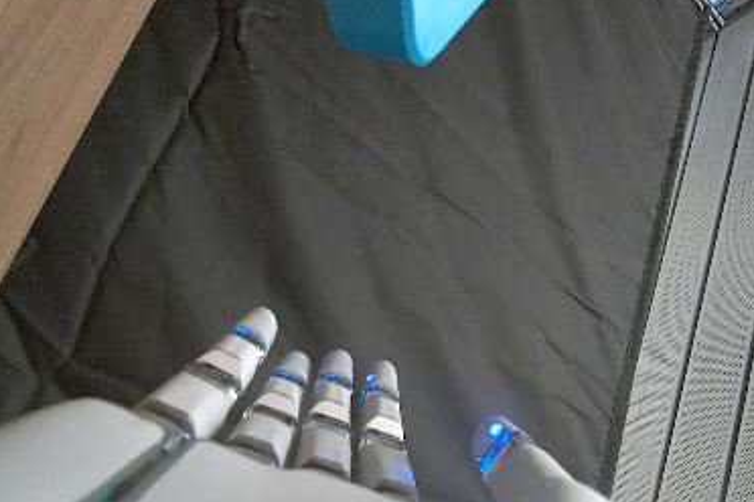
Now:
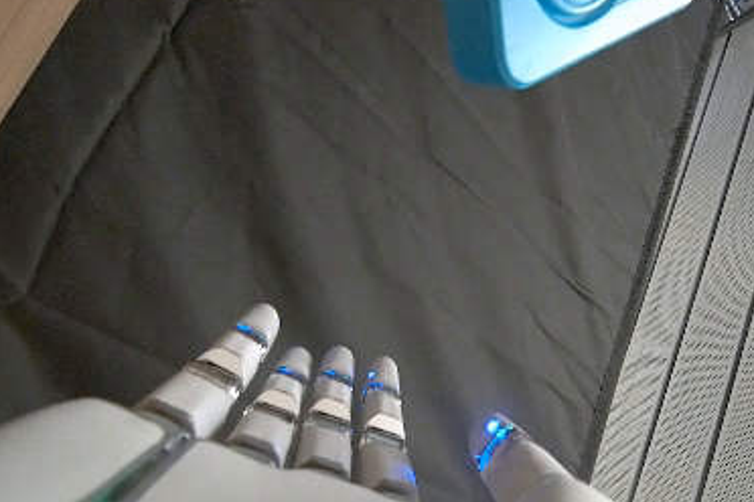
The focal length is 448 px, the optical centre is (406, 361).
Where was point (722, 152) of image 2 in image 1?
[719, 152]
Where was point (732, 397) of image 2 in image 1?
[747, 402]
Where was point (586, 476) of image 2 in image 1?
[606, 486]
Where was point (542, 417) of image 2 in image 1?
[559, 433]
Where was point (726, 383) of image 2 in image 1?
[741, 381]
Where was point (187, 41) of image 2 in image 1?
[204, 110]
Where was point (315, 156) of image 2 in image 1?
[326, 203]
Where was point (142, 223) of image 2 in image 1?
[172, 282]
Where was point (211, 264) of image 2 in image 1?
[236, 313]
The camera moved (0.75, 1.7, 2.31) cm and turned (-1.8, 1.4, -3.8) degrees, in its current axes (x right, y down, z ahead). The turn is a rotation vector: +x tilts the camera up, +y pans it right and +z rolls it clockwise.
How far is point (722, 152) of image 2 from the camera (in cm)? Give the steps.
Match in image 1: (719, 152)
Lens distortion: small, but non-square pixels can throw off triangulation
Depth ≈ 168.4 cm
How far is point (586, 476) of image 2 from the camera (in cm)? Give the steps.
Match in image 1: (606, 486)
Lens distortion: small, but non-square pixels can throw off triangulation
Depth ≈ 74.9 cm
